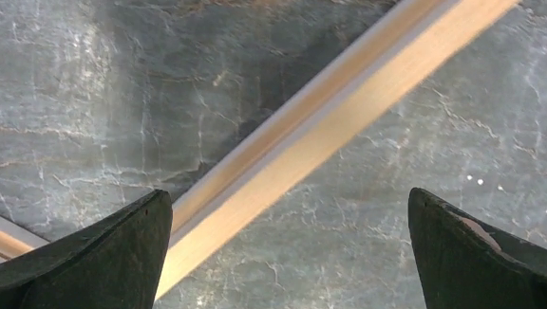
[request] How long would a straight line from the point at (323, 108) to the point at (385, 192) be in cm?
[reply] My estimate is 6.5 centimeters.
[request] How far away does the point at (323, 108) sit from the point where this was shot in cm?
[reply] Roughly 14.9 centimeters.
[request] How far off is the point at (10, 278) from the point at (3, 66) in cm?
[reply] Roughly 9.2 centimeters in a straight line.
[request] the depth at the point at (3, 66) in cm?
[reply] 14.0 centimeters or so.
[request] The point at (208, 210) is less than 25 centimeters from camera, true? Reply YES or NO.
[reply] YES
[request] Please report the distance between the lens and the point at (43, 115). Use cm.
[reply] About 15.0 centimeters.
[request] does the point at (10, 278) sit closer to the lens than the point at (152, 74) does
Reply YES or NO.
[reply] YES
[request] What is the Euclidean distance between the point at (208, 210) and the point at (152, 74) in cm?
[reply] About 5.6 centimeters, straight-line.
